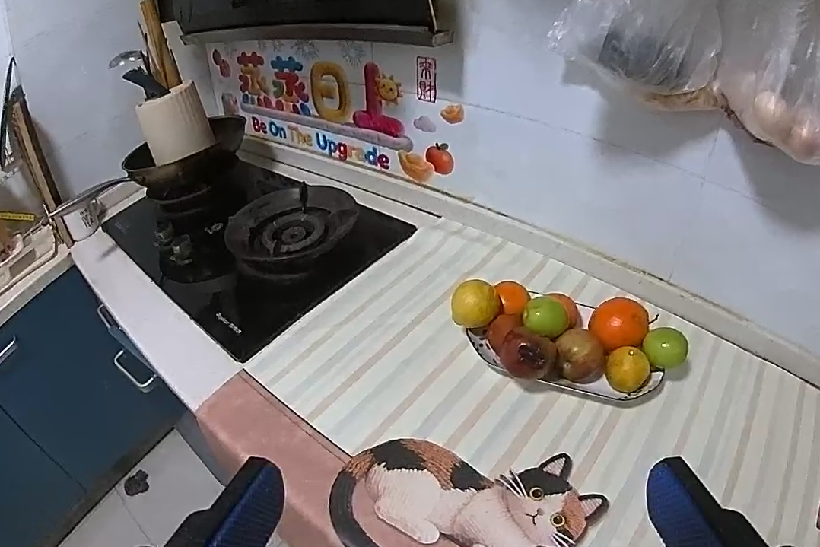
A gripper closing on the bruised apple at 529,357 needs an opening of about 6.6 centimetres.
The nearer to the camera, of the bruised apple at 529,357 and the striped cloth, is the bruised apple.
